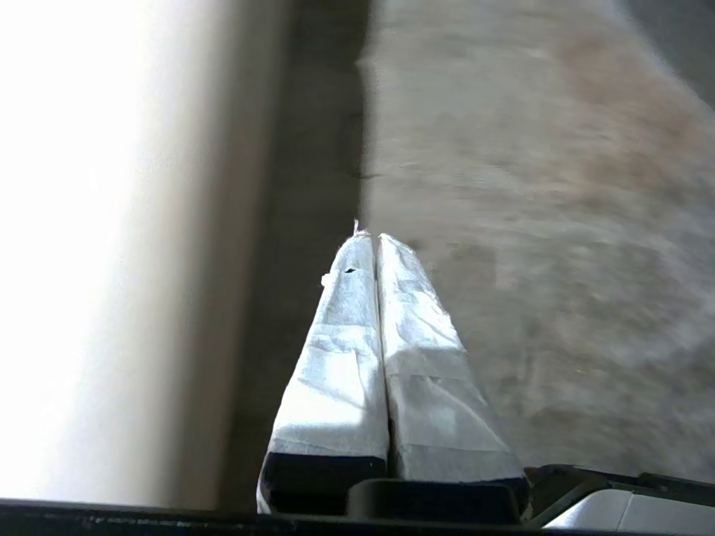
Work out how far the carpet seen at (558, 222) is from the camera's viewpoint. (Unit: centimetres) 69.6 centimetres
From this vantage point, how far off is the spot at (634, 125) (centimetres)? 73.4 centimetres
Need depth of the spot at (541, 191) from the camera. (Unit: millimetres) 701 millimetres
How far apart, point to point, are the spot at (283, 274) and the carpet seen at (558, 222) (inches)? 15.4 inches
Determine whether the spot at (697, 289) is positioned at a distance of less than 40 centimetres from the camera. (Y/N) N
